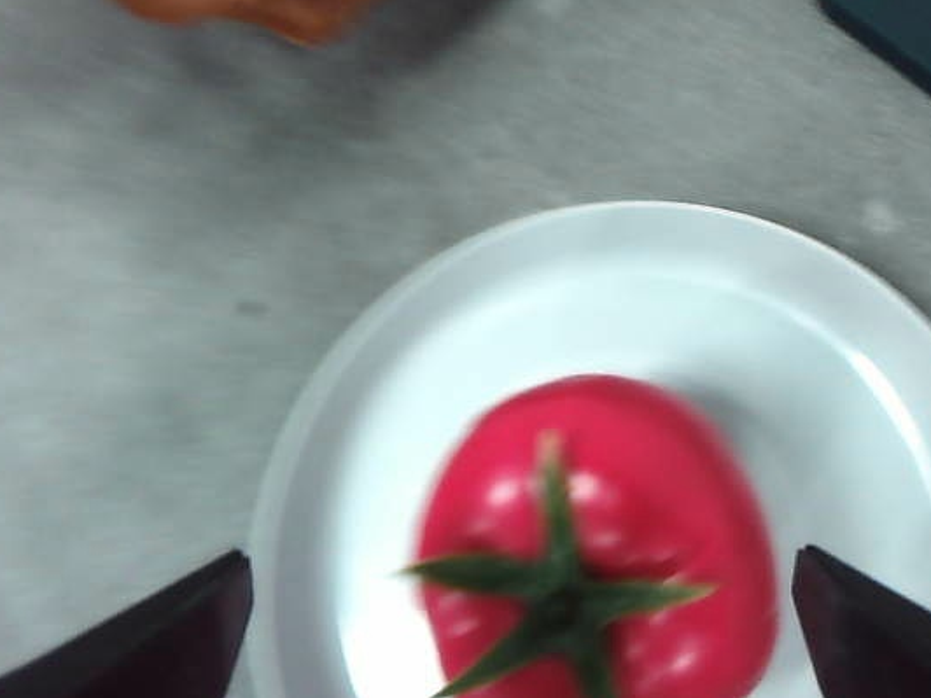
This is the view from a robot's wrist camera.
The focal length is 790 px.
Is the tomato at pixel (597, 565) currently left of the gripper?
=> nope
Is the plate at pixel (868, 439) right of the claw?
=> yep
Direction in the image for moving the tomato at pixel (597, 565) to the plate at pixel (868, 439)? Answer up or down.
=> up
